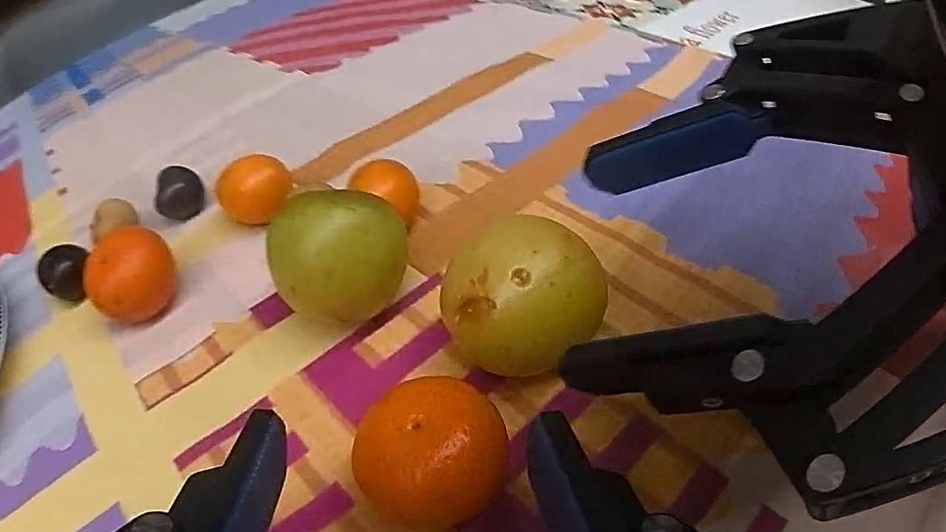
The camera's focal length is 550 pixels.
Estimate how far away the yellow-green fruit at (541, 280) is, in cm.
15.6
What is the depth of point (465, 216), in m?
0.23
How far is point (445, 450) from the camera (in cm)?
12.5
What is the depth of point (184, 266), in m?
0.24
